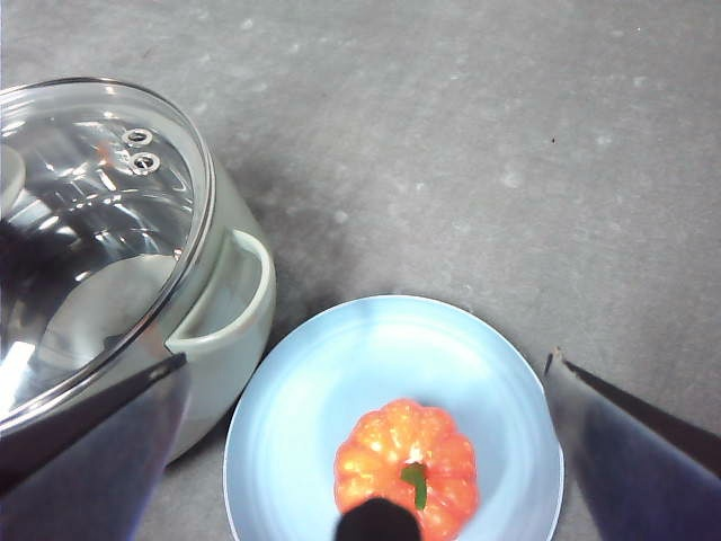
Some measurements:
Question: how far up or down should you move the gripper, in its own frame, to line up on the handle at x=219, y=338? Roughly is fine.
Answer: Down 5 cm.

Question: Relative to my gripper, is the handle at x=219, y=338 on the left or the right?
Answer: Left.

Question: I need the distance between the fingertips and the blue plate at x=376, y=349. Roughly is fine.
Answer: 22 cm.

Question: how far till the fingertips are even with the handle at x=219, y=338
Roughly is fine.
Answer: 10 cm.

